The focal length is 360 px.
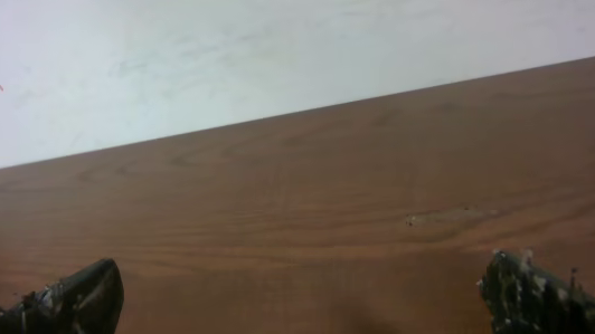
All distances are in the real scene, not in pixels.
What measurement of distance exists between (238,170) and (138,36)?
0.307 m

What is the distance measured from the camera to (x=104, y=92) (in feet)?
2.208

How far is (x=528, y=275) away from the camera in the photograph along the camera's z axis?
79mm

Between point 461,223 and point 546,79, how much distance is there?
0.314 metres

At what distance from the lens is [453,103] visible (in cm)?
51.1

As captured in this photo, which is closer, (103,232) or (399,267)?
(399,267)

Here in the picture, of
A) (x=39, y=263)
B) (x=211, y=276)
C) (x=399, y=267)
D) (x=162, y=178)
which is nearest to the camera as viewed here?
(x=399, y=267)

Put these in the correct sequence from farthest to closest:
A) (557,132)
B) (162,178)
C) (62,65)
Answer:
(62,65) → (162,178) → (557,132)

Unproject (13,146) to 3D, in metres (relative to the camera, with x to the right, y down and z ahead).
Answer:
(-0.619, -0.044, 0.780)

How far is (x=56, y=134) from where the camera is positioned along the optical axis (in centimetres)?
74.4

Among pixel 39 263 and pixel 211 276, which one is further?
pixel 39 263

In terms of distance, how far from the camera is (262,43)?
0.582 metres

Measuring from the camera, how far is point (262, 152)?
53.7cm

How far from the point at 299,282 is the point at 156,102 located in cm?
49.0

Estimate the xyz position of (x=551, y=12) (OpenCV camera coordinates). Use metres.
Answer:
(0.359, -0.218, 0.504)

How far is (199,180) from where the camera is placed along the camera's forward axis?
514 millimetres

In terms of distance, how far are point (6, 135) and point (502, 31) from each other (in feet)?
3.166

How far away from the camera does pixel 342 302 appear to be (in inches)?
11.46

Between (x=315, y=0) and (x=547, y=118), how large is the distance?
34.7 centimetres

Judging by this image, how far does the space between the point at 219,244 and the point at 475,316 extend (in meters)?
0.248

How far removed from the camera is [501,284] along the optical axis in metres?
0.088

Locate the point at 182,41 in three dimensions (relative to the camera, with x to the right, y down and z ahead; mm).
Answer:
(-191, -209, 598)

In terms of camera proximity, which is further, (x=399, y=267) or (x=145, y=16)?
(x=145, y=16)
